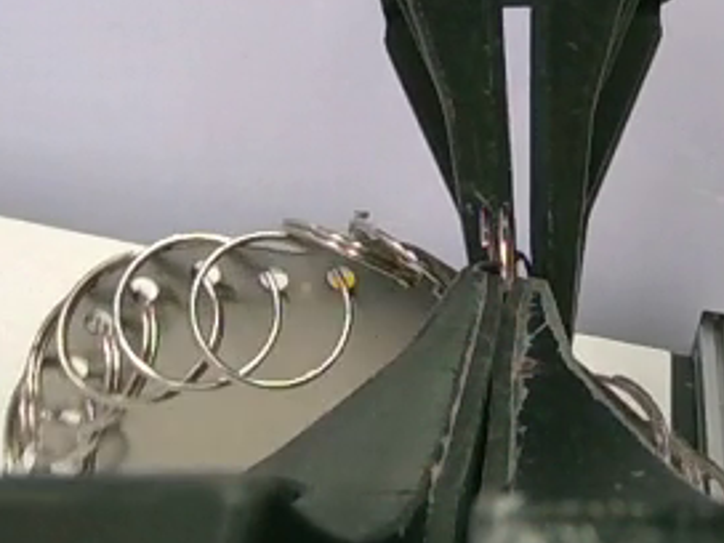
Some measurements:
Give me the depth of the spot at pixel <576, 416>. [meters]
0.092 meters

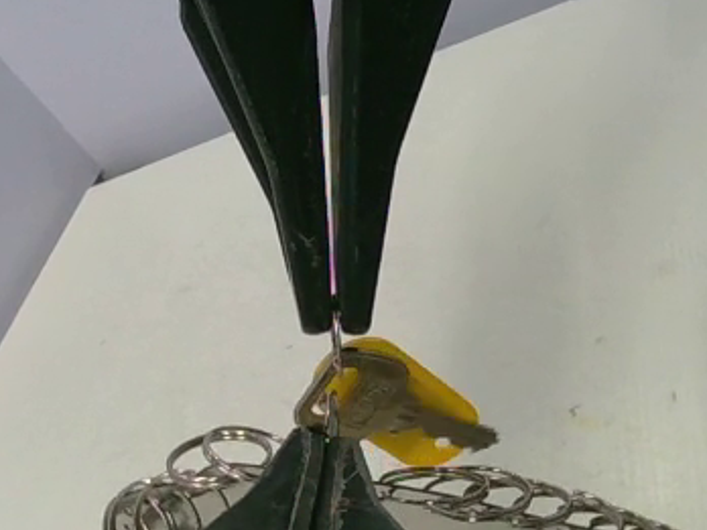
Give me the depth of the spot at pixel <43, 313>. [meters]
0.794 meters

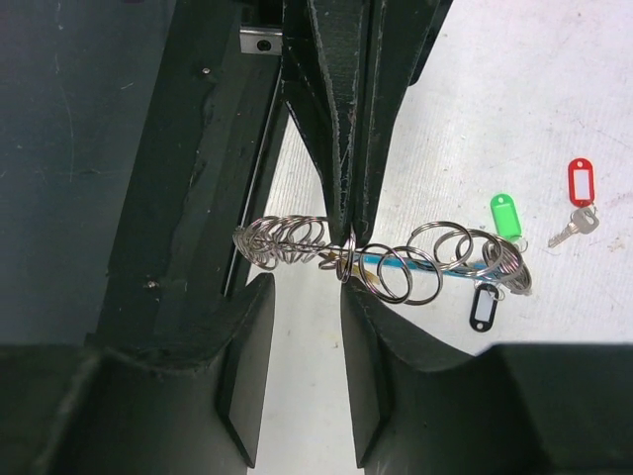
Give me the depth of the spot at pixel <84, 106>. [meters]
0.447 meters

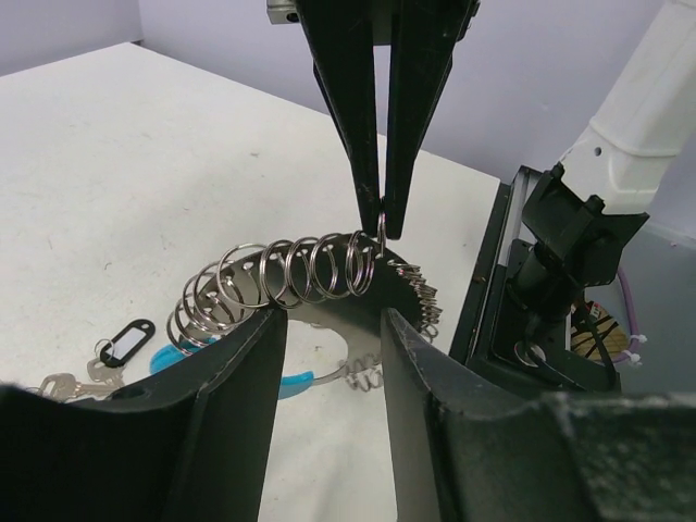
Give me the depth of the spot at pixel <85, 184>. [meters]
0.466 meters

